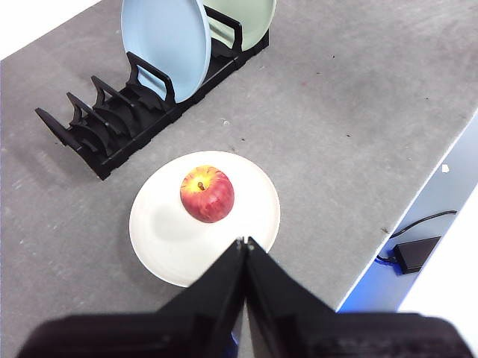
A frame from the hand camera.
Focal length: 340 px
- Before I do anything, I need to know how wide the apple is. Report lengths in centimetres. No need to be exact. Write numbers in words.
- eight centimetres
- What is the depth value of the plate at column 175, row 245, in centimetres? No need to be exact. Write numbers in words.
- forty-six centimetres
